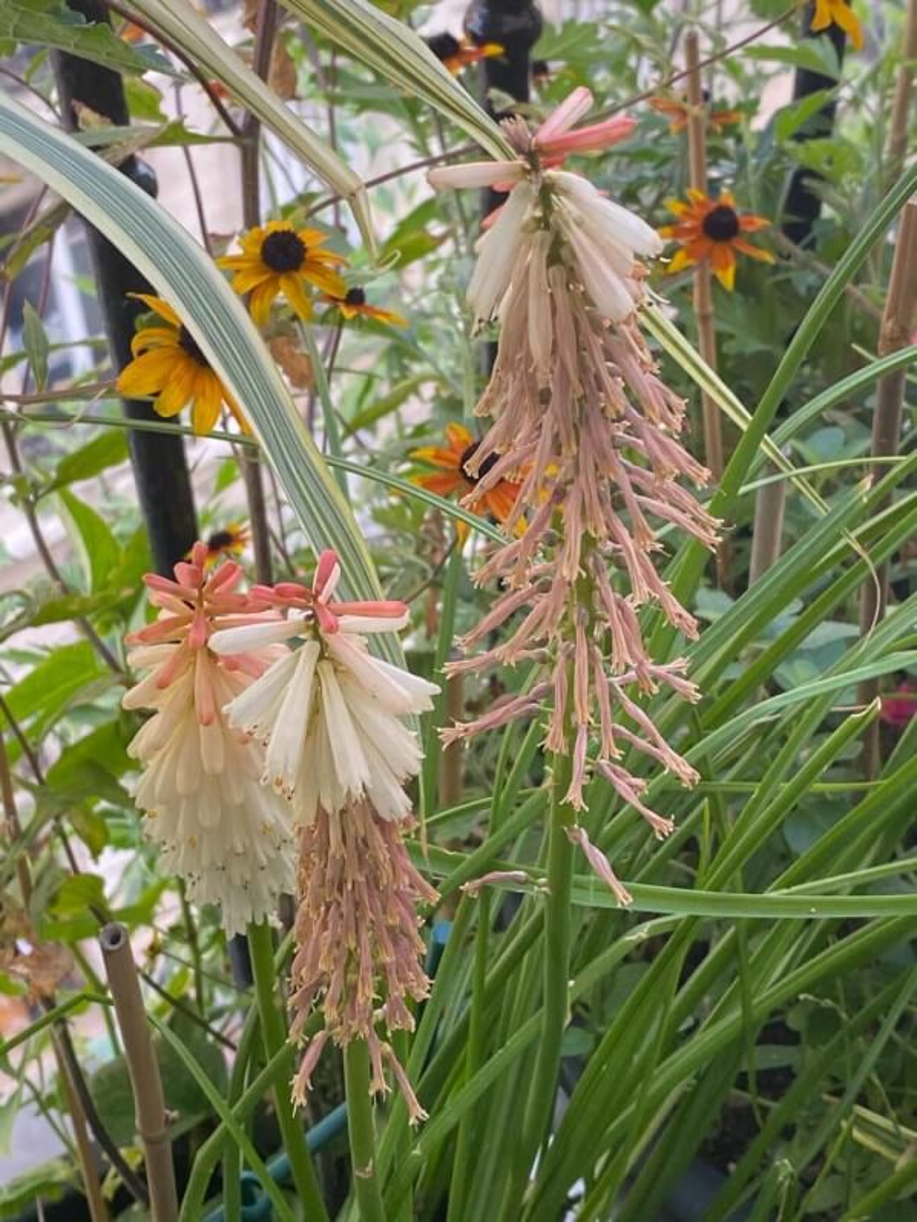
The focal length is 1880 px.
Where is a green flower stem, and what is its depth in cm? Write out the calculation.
Position in the image: (554, 960)
Edges: (526, 1169), (566, 758)
Size in pixels = sqrt((566 - 526)^2 + (1169 - 758)^2) = 413 px
Real size: about 15.4 cm
Distance from the camera = focal length * real size / size in pixels = 1880 * 15.4 / 413 = 70.1 cm
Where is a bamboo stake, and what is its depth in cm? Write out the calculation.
Position in the image: (141, 1070)
Edges: (114, 923), (169, 1221)
Size in pixels = sqrt((169 - 114)^2 + (1221 - 923)^2) = 303 px
Real size: about 12.1 cm
Distance from the camera = focal length * real size / size in pixels = 1880 * 12.1 / 303 = 75.1 cm
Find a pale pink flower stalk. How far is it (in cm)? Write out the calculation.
Position in the image: (577, 463)
Edges: (558, 108), (620, 899)
Size in pixels = sqrt((620 - 558)^2 + (899 - 108)^2) = 793 px
Real size: about 25.2 cm
Distance from the camera = focal length * real size / size in pixels = 1880 * 25.2 / 793 = 59.7 cm
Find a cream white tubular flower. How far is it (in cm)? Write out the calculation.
Position in the image: (206, 748)
Edges: (178, 565), (233, 932)
Size in pixels = sqrt((233 - 178)^2 + (932 - 565)^2) = 371 px
Real size: about 13.4 cm
Distance from the camera = focal length * real size / size in pixels = 1880 * 13.4 / 371 = 67.9 cm
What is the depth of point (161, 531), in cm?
105.1
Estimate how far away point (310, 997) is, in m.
0.664
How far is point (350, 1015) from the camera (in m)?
0.644
